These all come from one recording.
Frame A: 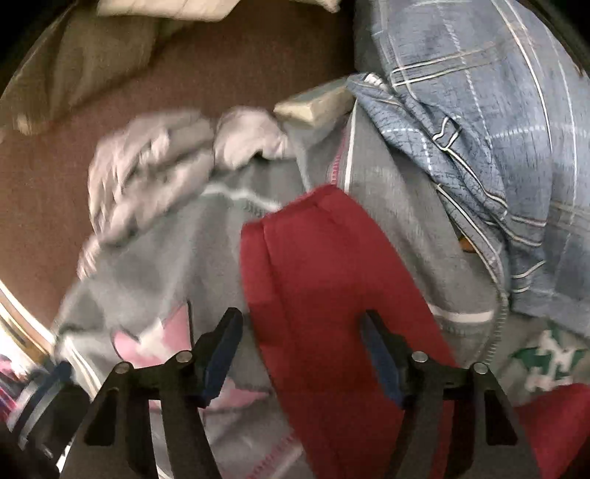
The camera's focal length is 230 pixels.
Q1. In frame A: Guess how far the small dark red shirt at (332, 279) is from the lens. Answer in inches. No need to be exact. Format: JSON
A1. {"answer_in": 4}

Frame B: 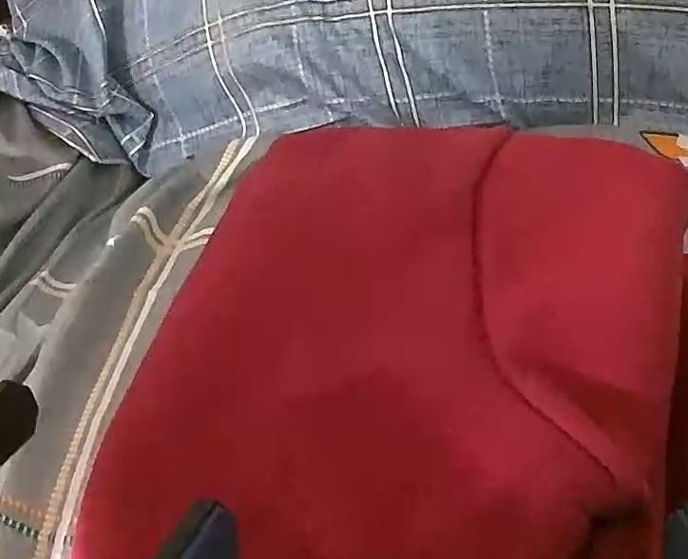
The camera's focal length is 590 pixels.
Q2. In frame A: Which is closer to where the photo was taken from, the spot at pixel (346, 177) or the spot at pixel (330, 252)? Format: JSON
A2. {"answer": "spot at pixel (330, 252)"}

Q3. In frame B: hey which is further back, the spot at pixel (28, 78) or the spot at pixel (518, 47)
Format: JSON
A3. {"answer": "spot at pixel (28, 78)"}

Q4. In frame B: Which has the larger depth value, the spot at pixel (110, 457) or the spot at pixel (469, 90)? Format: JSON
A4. {"answer": "spot at pixel (469, 90)"}

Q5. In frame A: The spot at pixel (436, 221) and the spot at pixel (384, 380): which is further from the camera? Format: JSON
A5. {"answer": "spot at pixel (436, 221)"}

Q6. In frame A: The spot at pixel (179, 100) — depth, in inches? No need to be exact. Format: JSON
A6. {"answer_in": 8}

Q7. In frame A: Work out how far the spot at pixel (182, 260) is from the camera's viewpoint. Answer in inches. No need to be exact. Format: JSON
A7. {"answer_in": 5}

